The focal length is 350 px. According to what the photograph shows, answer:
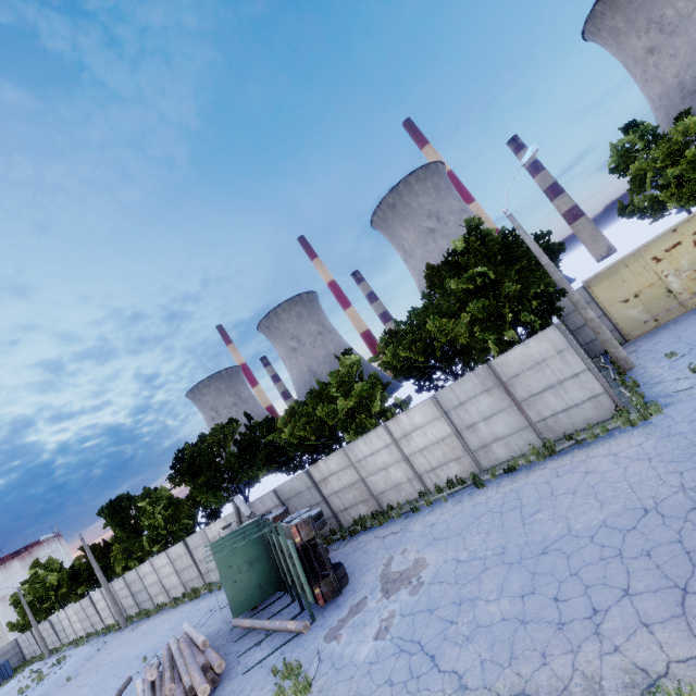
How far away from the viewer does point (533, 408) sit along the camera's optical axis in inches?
519

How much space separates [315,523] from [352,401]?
7706mm

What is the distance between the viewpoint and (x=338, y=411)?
2014cm

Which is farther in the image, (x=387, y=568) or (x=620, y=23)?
(x=620, y=23)

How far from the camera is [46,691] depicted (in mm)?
26344

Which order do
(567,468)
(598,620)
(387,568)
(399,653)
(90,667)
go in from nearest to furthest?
(598,620)
(399,653)
(567,468)
(387,568)
(90,667)

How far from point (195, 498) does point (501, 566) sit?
35.1 metres

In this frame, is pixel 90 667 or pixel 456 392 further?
pixel 90 667

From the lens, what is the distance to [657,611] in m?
5.57

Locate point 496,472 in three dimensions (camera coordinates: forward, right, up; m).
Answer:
(13.36, 5.70, -4.78)

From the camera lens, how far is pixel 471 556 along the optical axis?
9.81m

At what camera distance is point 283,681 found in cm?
973

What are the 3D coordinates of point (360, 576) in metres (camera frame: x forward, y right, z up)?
(12.66, 0.46, -8.33)

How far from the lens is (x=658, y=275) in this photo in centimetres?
1738

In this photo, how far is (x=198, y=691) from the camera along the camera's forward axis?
34.7 feet

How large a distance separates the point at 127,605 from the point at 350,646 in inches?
1346

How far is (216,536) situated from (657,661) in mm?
24854

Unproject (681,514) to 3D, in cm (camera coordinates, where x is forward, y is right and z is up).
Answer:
(693, 663, -332)

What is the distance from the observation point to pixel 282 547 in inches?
526

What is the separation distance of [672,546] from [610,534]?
3.99 ft

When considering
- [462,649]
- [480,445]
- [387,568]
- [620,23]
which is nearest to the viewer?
[462,649]

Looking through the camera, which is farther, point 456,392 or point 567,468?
point 456,392

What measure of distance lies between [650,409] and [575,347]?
2.76m
